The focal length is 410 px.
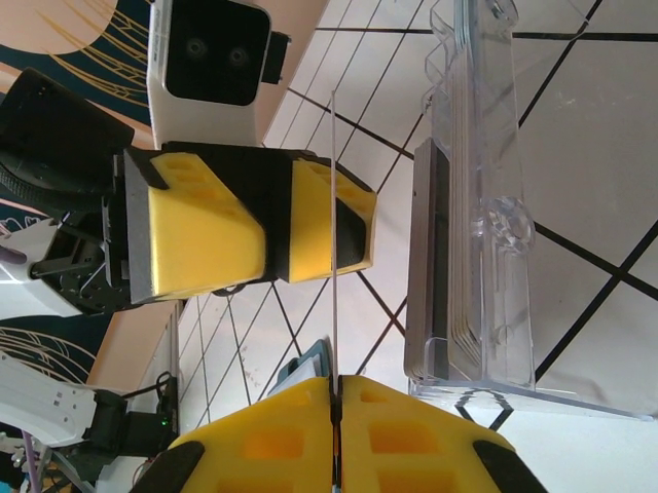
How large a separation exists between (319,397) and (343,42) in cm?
53.6

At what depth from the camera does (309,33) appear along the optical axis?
25.91 inches

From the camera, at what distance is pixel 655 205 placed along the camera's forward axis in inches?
6.61

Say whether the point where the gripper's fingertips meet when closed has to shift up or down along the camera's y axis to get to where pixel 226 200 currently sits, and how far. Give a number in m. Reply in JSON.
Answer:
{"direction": "up", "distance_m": 0.050}

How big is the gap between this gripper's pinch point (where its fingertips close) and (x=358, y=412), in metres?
0.022

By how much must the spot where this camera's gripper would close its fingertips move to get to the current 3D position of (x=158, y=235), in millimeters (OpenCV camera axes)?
(-54, -39, 30)

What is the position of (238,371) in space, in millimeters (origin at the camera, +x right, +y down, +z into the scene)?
(-109, 145, 487)

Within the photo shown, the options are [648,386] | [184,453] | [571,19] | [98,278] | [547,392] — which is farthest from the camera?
[98,278]

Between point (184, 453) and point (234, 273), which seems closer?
point (184, 453)

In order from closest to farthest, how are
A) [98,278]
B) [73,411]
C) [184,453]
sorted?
[184,453] → [98,278] → [73,411]

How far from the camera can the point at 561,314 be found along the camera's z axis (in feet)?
0.612

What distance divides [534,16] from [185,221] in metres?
0.262

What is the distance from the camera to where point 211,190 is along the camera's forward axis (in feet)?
0.435

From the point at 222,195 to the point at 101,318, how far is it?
0.860 metres

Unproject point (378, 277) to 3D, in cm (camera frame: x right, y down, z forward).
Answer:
(3.8, 2.1, 31.1)

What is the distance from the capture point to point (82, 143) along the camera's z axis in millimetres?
215

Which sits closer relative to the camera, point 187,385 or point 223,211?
point 223,211

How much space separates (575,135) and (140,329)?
0.900 metres

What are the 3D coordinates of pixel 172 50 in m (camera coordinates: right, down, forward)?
(-0.063, -0.081, 0.163)

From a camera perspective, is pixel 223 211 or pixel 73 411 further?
pixel 73 411

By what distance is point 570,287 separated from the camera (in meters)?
0.187

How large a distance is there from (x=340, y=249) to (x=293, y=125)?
47.7 cm

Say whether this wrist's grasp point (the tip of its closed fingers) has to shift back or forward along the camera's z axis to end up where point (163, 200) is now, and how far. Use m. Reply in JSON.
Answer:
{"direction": "forward", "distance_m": 0.028}

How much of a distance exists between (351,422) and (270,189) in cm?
14.3

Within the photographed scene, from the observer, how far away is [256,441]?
0.228 ft

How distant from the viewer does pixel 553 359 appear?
0.603 feet

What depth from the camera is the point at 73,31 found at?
0.613 metres
